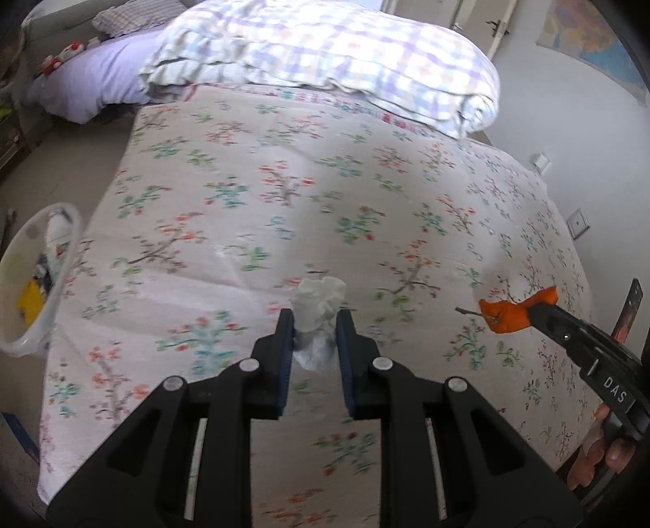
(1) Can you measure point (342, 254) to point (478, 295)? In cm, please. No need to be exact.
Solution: About 14 cm.
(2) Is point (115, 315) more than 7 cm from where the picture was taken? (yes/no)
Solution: Yes.
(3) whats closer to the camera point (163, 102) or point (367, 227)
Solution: Point (367, 227).
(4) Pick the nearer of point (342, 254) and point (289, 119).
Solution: Point (342, 254).
